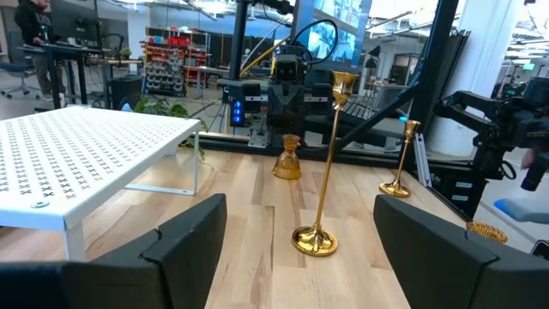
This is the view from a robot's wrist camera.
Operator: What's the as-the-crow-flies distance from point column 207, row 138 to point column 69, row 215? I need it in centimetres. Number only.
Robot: 61.6
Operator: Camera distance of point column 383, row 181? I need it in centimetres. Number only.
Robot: 68.0
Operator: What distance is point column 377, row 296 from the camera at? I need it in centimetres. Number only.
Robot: 34.4
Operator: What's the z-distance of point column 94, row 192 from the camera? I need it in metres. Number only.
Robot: 0.223
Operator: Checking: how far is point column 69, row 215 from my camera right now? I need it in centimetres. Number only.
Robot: 18.9
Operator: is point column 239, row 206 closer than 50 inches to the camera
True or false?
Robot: true
